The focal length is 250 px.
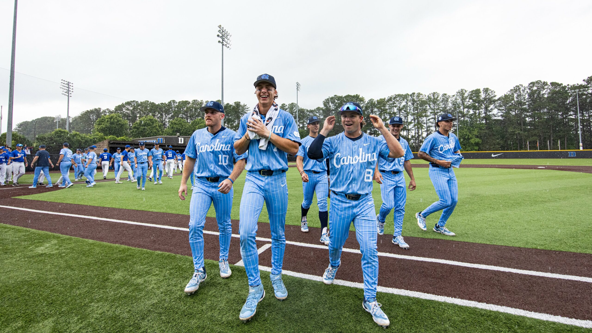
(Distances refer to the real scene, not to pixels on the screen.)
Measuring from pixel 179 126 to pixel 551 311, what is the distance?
280 ft

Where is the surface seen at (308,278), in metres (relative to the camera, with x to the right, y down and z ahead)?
(0.17, 1.50, 3.37)

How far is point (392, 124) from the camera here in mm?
5023

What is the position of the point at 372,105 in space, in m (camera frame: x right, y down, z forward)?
(23.43, -18.68, 77.19)

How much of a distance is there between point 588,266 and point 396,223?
102 inches

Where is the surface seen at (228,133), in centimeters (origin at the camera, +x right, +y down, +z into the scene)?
(-94, -46, 352)

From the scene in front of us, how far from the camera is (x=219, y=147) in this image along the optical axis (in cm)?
340

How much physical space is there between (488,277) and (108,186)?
16013mm

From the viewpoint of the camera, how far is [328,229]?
5230 mm

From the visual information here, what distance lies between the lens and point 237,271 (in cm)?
360

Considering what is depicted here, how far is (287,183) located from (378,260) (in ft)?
35.1

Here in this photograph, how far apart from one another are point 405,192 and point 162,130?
3457 inches

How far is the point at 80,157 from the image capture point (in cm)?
1540

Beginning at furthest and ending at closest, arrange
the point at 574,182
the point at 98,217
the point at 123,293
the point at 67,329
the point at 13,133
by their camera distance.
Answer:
the point at 13,133, the point at 574,182, the point at 98,217, the point at 123,293, the point at 67,329

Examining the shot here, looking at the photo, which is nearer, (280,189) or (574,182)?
(280,189)

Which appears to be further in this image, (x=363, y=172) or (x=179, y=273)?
(x=179, y=273)

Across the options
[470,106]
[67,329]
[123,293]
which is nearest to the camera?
[67,329]

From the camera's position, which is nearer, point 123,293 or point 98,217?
point 123,293

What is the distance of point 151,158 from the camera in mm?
13641

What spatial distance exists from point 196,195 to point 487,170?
85.0 ft

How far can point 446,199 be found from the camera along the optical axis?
5023 millimetres

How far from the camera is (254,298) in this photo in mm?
2646

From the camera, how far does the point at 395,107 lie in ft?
248
